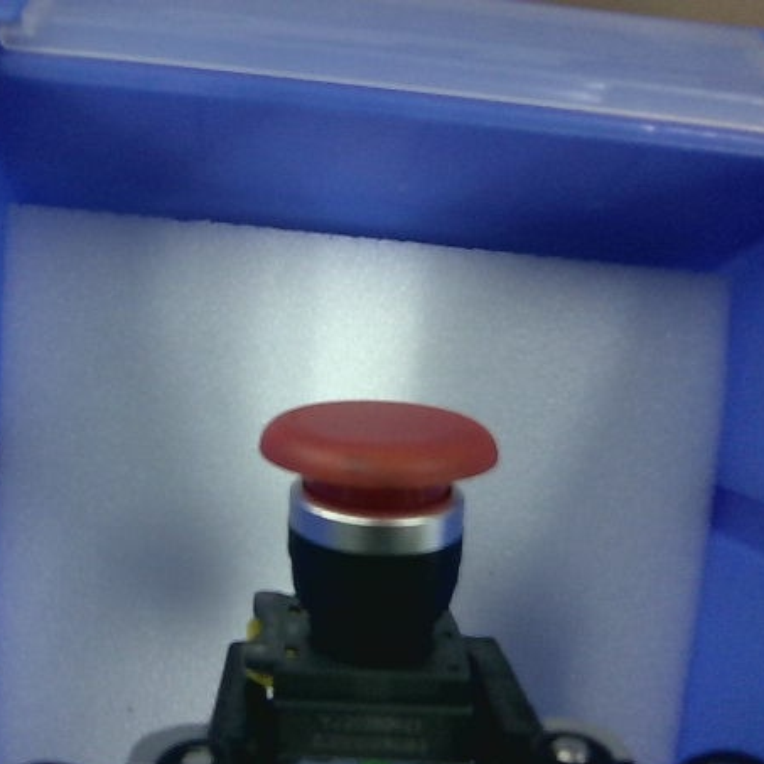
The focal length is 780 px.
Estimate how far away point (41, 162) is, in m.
0.17
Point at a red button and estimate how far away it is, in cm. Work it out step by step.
Pixel: (365, 456)
Edges: (267, 457), (496, 457)
Apparent span = 496 - 267 = 229 px
True span ≈ 4.2 cm
Distance from the camera = focal length · true span / apparent span = 780 · 4.2 / 229 = 14.3 cm
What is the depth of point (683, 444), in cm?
19.4
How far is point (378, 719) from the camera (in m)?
0.13
